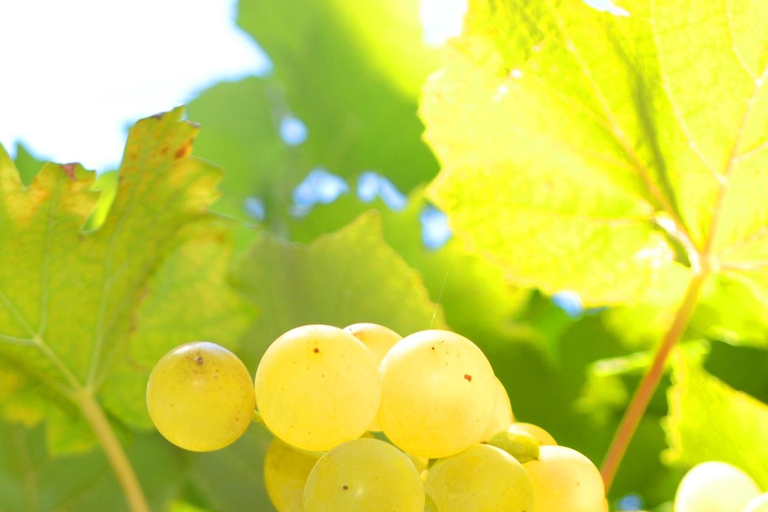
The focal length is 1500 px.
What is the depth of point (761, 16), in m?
0.203
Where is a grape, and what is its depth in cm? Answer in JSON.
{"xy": [436, 394], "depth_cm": 17.6}
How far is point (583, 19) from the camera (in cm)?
21.1
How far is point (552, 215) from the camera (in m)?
0.243
